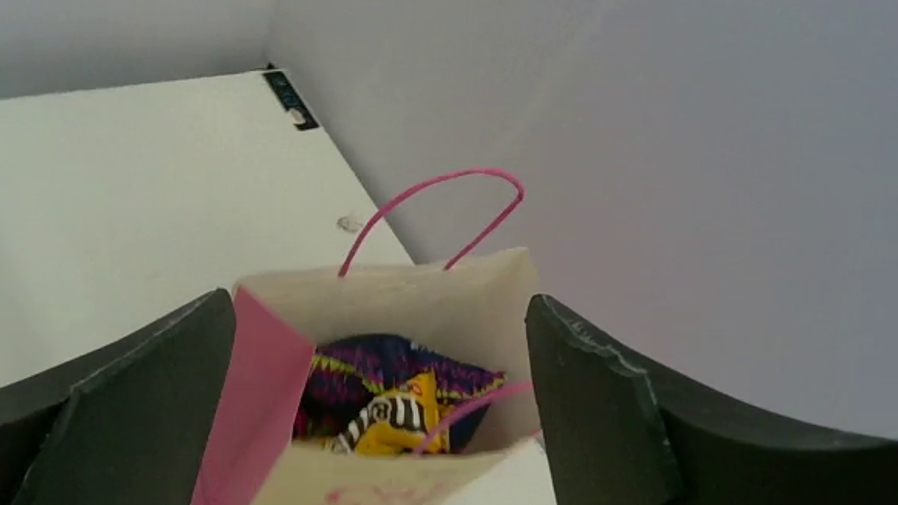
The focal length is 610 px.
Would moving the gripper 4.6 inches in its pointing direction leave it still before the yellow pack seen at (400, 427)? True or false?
false
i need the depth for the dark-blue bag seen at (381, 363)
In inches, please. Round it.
Roughly 16 inches.
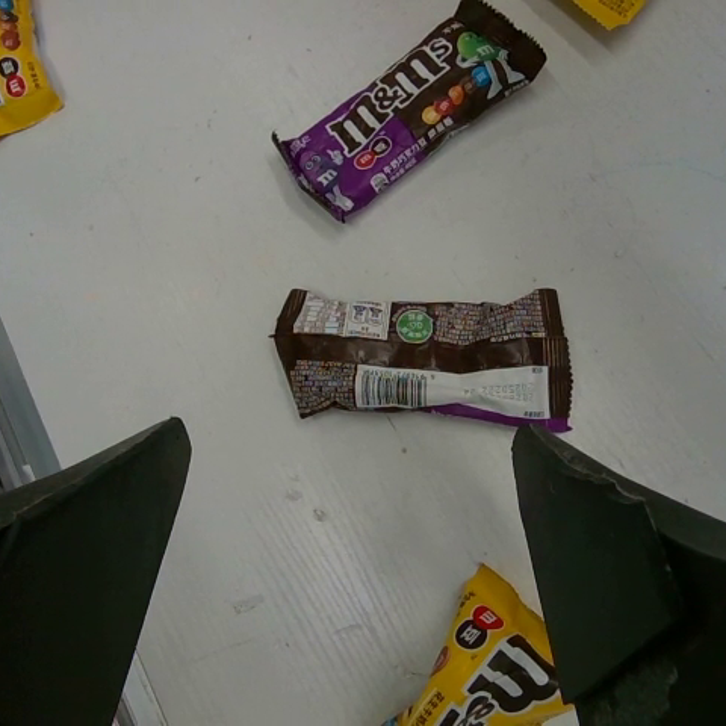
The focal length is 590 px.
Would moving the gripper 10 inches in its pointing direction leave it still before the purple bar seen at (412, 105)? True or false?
false
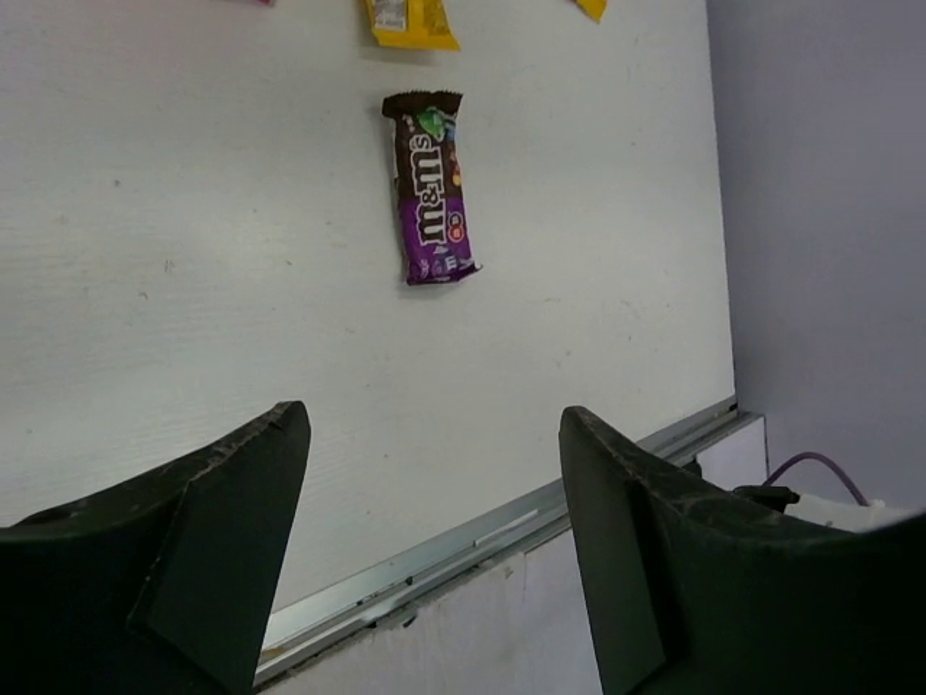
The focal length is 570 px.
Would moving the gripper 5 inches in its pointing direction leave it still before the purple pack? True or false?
true
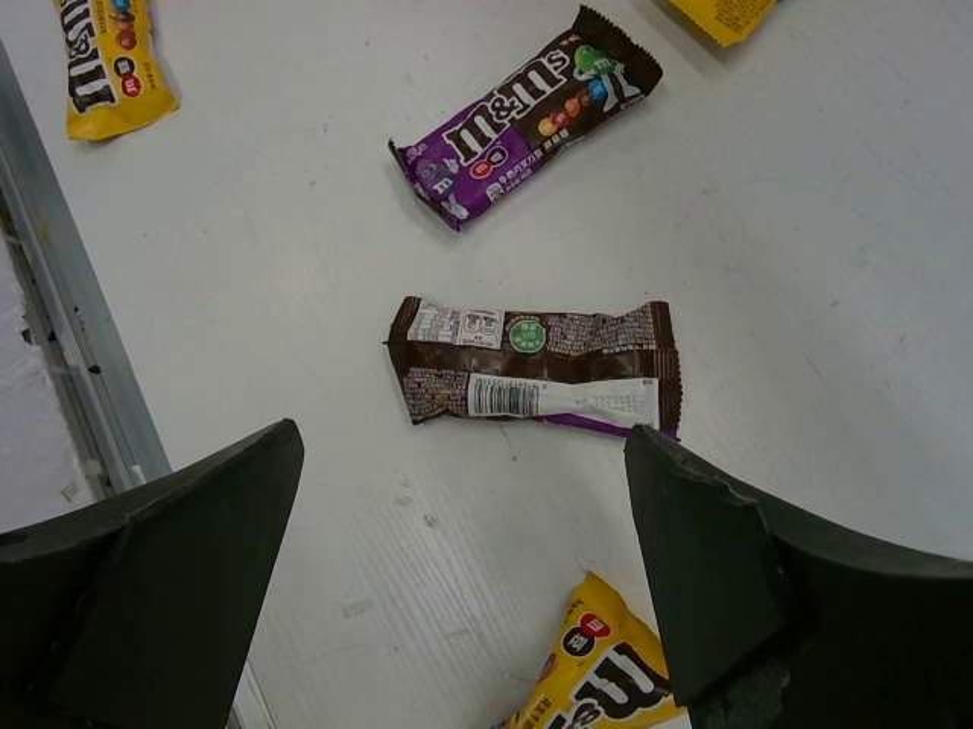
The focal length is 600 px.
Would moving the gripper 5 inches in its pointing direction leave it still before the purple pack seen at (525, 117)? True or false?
true
